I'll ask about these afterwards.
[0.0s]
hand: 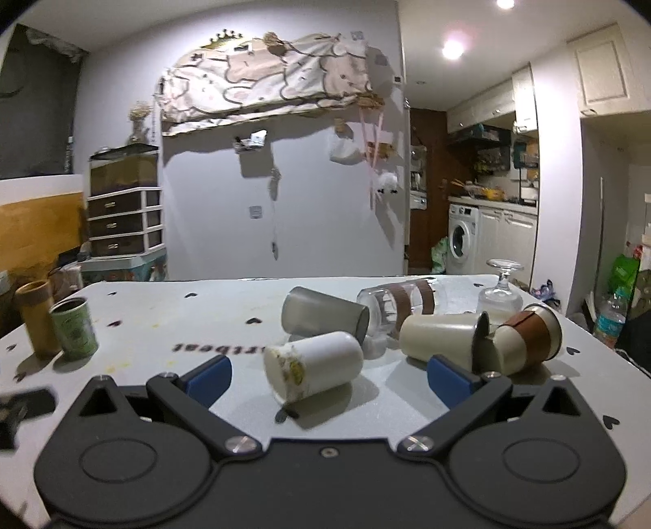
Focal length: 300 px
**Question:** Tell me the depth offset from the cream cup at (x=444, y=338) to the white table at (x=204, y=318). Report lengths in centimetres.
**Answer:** 18 centimeters.

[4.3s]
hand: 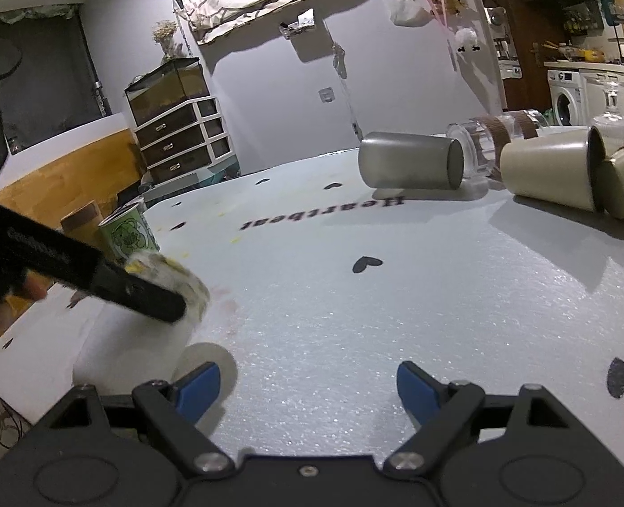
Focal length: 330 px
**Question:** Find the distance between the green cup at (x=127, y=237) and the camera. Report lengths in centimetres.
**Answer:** 43 centimeters.

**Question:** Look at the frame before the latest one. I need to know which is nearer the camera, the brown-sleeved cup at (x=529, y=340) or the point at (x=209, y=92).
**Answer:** The brown-sleeved cup at (x=529, y=340).

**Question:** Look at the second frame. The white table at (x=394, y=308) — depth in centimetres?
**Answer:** 21 centimeters.

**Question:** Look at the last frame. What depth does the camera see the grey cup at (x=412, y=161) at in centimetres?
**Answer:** 35 centimeters.

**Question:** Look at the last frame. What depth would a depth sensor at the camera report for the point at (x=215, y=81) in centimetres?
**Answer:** 126 centimeters.

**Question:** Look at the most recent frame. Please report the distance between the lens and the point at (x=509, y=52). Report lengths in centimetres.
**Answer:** 233 centimeters.

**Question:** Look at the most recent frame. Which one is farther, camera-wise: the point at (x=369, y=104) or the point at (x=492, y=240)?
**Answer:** The point at (x=369, y=104).

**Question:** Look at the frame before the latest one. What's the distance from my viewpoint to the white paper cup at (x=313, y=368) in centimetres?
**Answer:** 29 centimeters.

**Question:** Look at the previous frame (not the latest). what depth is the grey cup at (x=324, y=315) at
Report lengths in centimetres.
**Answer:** 41 centimeters.

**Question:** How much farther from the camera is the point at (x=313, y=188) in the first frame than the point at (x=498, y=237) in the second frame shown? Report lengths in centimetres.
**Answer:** 100 centimeters.

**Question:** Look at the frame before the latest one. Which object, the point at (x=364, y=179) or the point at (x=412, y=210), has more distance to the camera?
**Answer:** The point at (x=412, y=210).

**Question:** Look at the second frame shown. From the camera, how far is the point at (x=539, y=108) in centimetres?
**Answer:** 241 centimeters.

